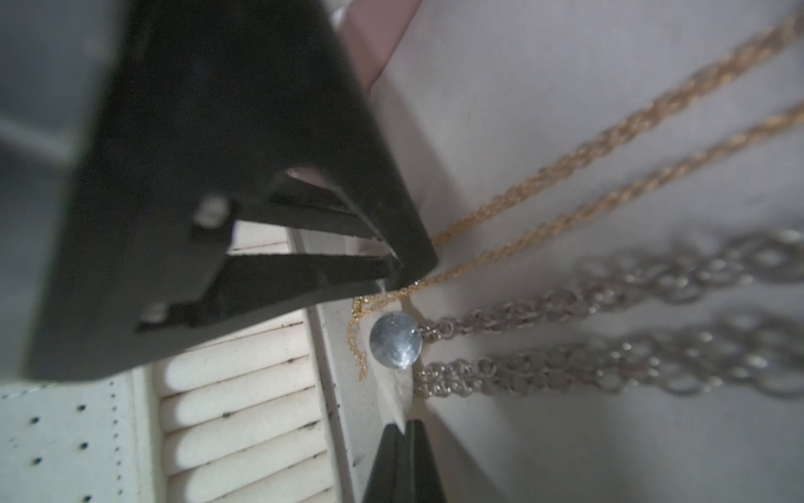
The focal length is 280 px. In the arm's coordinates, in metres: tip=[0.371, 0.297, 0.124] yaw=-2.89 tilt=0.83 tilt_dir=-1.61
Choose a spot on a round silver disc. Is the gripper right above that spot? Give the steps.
Round silver disc: at (395, 341)
Going straight down, the gripper lands at: (383, 417)
Error right in the picture: about -0.004 m
Error up in the picture: about 0.026 m
Picture right, in the arm's axes = (cos(yaw), sin(yaw)) = (cos(-2.89), sin(-2.89)) = (-0.969, -0.249)
Picture up, in the arm's axes = (-sin(yaw), cos(yaw)) = (0.249, -0.969)
Move = error right * picture right + error up * picture up = -0.004 * (-0.969, -0.249) + 0.026 * (0.249, -0.969) = (0.010, -0.024) m
Target = tip + move = (0.371, 0.297) + (0.010, -0.024) = (0.381, 0.273) m
Distance to move = sqrt(0.010^2 + (-0.024)^2) = 0.026 m
Lined up (within 0.02 m)? 0.026 >= 0.02, so no
